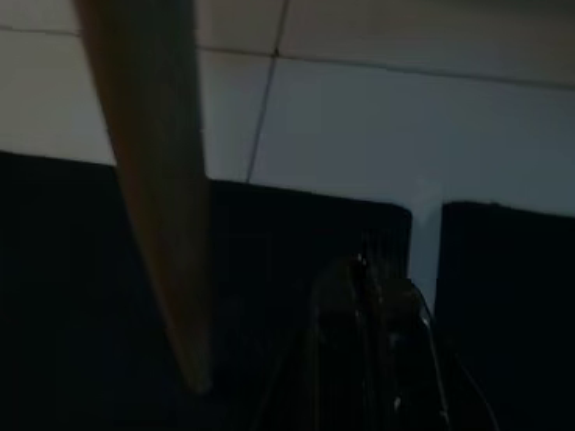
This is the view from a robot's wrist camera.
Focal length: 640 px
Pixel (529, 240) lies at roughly 28.8 inches from the camera.
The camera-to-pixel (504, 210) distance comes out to 29.6 inches.
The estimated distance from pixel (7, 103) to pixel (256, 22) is 14.2 inches.
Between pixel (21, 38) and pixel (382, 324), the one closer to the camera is pixel (382, 324).
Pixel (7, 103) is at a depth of 34.8 inches.
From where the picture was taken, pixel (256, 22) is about 34.4 inches away.
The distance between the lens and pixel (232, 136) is 32.4 inches.
